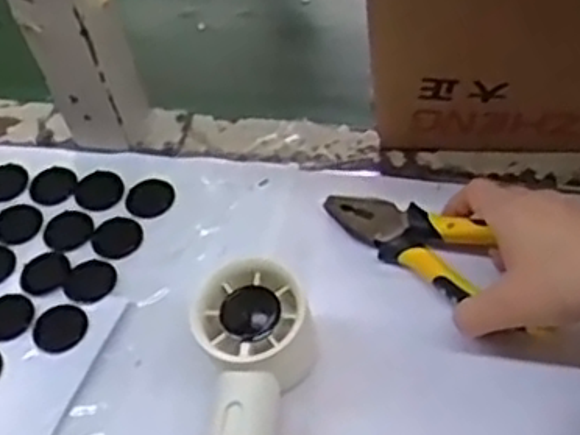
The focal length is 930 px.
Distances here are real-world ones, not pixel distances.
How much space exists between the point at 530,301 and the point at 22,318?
0.28 metres

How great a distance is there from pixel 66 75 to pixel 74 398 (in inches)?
7.67

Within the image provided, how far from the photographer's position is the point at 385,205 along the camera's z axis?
0.54 metres

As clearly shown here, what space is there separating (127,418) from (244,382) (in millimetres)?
77

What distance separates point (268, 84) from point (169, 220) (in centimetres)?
17.8

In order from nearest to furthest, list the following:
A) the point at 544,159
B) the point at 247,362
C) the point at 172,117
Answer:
the point at 247,362
the point at 544,159
the point at 172,117

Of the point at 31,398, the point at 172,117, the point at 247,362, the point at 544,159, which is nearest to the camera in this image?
the point at 247,362

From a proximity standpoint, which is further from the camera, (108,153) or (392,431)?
(108,153)

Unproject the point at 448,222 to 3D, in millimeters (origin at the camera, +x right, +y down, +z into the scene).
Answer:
(89, 3, 517)

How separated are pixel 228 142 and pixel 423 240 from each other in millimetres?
159

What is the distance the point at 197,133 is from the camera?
61.6cm

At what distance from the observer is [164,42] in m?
0.70

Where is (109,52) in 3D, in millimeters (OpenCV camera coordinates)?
(-106, -99, 568)

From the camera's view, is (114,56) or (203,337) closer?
(203,337)

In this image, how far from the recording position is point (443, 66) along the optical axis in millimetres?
526

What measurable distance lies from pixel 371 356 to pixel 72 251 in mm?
194

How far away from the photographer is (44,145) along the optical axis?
62.7cm

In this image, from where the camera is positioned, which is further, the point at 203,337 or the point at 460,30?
the point at 460,30

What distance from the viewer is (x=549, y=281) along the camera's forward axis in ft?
1.44

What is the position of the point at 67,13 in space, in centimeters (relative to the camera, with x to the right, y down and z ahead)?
(-12.2, -11.3, 53.1)

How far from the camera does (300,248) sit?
540mm

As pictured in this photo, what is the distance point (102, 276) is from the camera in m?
0.55

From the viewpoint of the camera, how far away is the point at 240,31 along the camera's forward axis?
2.257 ft
